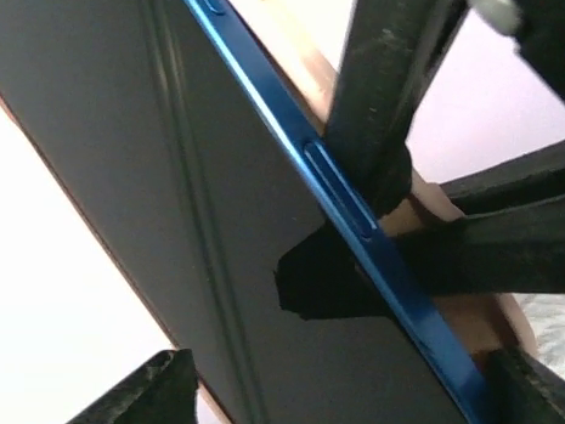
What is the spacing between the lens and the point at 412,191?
0.090 meters

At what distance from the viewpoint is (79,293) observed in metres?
0.385

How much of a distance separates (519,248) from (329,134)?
0.106 ft

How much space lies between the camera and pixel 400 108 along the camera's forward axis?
0.070 metres

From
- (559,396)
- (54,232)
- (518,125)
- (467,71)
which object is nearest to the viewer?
(559,396)

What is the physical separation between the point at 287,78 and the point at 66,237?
325 mm

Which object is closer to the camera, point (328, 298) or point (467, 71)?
point (328, 298)

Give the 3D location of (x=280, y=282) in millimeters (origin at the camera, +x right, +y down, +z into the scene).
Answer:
(0, 14, 105)

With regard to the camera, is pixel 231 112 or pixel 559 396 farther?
pixel 231 112

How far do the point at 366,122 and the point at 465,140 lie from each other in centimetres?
42.9

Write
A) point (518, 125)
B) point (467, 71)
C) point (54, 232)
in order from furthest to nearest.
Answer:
point (518, 125)
point (467, 71)
point (54, 232)

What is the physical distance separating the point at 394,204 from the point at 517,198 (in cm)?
2.2

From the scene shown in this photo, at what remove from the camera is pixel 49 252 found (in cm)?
37.1

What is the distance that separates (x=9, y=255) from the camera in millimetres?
364

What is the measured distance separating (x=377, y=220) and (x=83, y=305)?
340mm

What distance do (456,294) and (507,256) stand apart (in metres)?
0.014

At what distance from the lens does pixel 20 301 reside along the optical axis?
37.3 centimetres

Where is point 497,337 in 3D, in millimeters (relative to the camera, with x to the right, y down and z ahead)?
(39, 23, 93)

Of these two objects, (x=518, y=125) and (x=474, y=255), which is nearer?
(x=474, y=255)

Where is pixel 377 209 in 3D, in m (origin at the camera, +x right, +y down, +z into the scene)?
(0.017, 0.000, 0.090)

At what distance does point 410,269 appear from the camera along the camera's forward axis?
3.49 inches

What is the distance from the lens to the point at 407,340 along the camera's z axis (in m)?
0.089

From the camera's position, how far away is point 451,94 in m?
0.453
